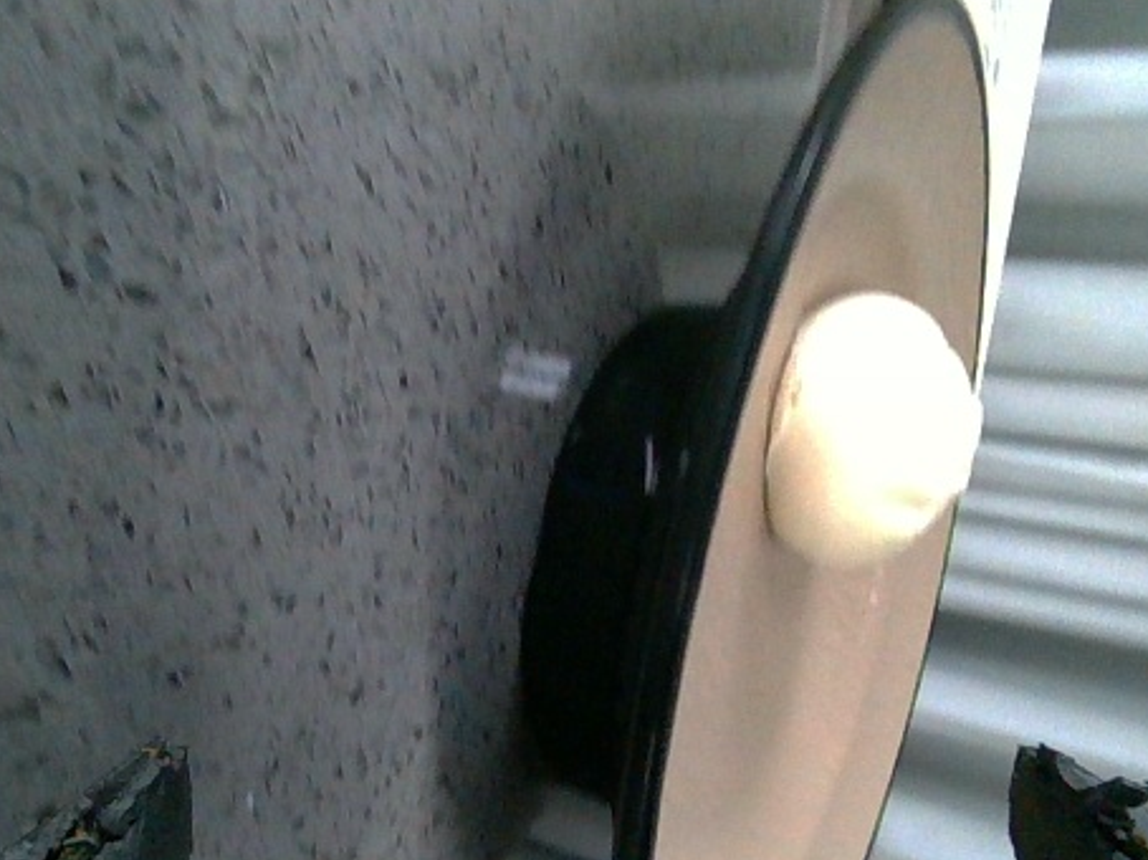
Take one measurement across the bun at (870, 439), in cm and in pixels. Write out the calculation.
Actual size ≈ 5.6 cm
Edge pixels: (837, 566), (908, 302)
Size in pixels = √((908 - 837)² + (566 - 302)²) = 273 px
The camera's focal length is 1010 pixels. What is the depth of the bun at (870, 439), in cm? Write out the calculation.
Depth = focal length · actual size / size in pixels = 1010 · 5.6 / 273 = 20.7 cm
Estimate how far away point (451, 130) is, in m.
0.142
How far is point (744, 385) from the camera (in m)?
0.114
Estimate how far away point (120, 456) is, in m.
0.105
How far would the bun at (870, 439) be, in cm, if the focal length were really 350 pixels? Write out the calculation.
Depth = focal length · actual size / size in pixels = 350 · 5.6 / 273 = 7.2 cm
